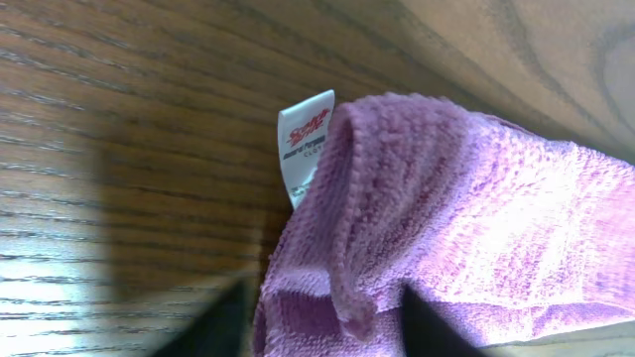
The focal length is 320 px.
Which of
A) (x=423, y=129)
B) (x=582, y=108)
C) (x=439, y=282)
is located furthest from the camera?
(x=582, y=108)

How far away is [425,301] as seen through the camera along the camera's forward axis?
7.5cm

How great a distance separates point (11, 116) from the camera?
0.076 meters

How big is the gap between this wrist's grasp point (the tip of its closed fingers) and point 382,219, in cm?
3.0

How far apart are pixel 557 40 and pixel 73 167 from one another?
0.709 feet

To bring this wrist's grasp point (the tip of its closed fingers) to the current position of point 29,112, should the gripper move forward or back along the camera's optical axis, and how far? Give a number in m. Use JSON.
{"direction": "back", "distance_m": 0.018}

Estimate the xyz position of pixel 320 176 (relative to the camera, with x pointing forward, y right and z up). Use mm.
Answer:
(92, 0, 1)

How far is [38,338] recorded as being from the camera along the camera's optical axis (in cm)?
8.5

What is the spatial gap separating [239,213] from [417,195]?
0.192 feet

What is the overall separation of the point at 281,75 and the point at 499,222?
0.112m

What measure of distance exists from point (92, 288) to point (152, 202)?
2.8cm

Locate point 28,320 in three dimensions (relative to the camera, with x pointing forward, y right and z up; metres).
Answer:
(0.083, -0.076, -0.037)

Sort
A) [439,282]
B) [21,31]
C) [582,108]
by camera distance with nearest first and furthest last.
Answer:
1. [21,31]
2. [439,282]
3. [582,108]

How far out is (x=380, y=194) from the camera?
0.317 ft

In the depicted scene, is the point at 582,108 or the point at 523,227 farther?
the point at 582,108

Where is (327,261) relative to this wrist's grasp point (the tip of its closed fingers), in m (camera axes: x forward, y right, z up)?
(-0.001, 0.003, 0.010)

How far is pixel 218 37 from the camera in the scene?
94 millimetres

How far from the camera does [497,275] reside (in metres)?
0.150

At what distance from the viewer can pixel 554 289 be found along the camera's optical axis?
17.5cm

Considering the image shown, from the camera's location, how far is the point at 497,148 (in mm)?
125

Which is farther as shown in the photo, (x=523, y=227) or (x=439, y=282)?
(x=523, y=227)

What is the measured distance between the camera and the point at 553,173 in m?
0.152

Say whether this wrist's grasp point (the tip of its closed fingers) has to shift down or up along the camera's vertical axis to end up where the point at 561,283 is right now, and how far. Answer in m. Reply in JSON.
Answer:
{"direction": "down", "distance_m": 0.024}

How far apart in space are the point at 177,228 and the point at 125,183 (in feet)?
0.062

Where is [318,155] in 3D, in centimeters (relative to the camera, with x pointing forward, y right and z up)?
(11.3, 0.0, 0.8)

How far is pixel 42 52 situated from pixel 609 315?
303 mm
